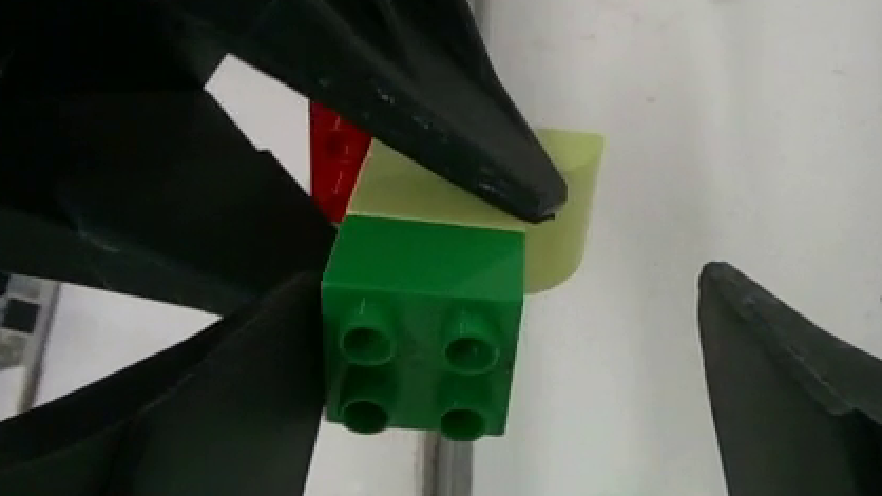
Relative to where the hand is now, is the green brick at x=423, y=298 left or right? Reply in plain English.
To center on the green brick at x=423, y=298, the arm must translate left.

